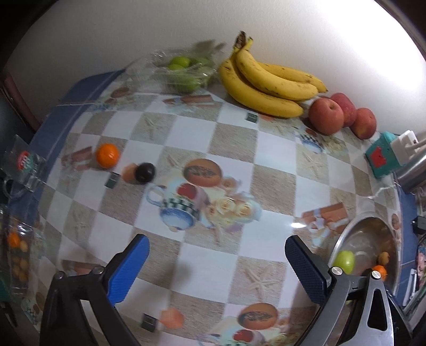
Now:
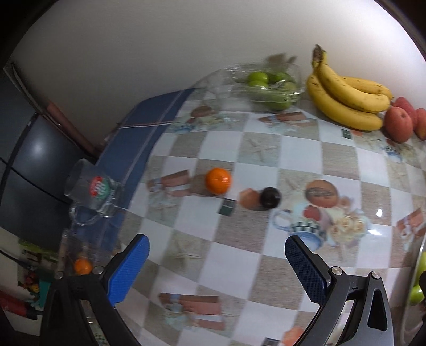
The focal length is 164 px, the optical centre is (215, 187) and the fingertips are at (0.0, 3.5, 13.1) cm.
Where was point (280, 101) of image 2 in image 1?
[186, 83]
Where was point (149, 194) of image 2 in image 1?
[62, 168]
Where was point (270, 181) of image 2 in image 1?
[153, 158]
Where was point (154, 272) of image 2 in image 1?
[59, 240]
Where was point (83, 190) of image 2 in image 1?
[13, 164]
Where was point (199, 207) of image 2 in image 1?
[92, 180]
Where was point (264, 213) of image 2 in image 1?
[140, 187]
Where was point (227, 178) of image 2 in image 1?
[114, 153]
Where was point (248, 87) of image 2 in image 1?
[165, 70]
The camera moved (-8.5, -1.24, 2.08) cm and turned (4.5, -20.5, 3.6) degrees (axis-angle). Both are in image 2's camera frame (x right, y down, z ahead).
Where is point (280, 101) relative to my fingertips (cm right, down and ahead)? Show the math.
Match in image 1: (186, 83)
Lens distortion: too large to triangulate
Depth by eye ≈ 24.0 cm
Right of the camera ≈ 11.3 cm
Down from the camera ≈ -15.0 cm
From the fingertips = (right, down, depth) − fingertips = (11.3, -15.0, 24.0) − (0.0, 3.5, 13.1) = (11.3, -18.5, 10.9) cm
Would closing now pinch that exact spot? no
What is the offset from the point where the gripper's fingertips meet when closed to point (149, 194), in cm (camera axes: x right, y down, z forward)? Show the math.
Match in image 1: (62, 168)
Lens distortion: too large to triangulate
Depth by eye ≈ 27.7 cm
Right of the camera ≈ -11.8 cm
Down from the camera ≈ 1.3 cm
From the fingertips = (right, down, depth) − fingertips = (-11.8, 1.3, 27.7) − (0.0, 3.5, 13.1) = (-11.8, -2.2, 14.6) cm
Would closing now pinch that exact spot? no
